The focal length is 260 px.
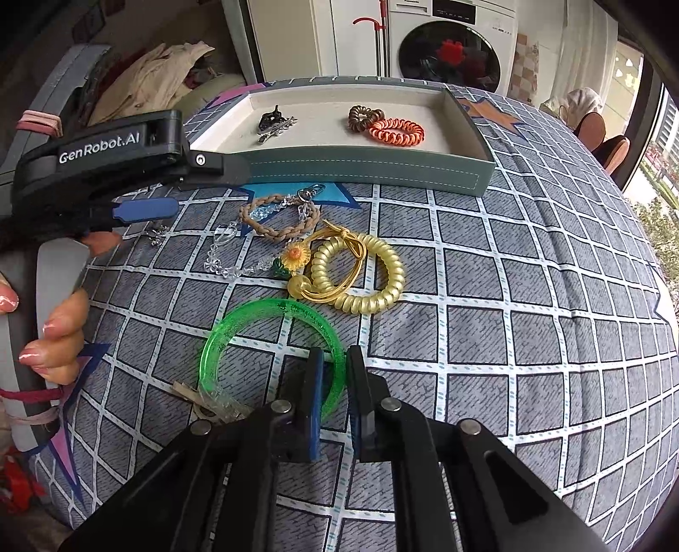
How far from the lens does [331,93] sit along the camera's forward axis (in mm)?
295

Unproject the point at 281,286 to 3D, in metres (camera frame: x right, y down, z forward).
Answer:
(-0.031, -0.002, 0.157)

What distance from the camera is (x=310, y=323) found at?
0.14 meters

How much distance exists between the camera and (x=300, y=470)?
0.342 feet

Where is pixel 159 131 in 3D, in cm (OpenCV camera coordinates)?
(-6.6, -6.0, 6.9)

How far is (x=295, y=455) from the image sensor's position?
0.06 m

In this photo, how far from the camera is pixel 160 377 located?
0.13m

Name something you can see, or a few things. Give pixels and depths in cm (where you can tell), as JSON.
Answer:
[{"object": "tray", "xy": [365, 170], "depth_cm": 18.7}, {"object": "green bangle", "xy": [238, 336]}]

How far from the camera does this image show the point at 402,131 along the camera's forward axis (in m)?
0.24

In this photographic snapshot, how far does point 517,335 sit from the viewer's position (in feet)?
0.41

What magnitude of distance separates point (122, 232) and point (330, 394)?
11.11 inches

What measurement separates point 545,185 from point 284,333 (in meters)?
0.29

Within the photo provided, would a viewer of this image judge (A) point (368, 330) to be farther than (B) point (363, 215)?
No

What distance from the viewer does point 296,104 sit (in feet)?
1.03

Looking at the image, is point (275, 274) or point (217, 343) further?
point (275, 274)

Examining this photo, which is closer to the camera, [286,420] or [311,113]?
[286,420]

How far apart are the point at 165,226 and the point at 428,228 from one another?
0.23m

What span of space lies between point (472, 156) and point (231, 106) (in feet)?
1.02
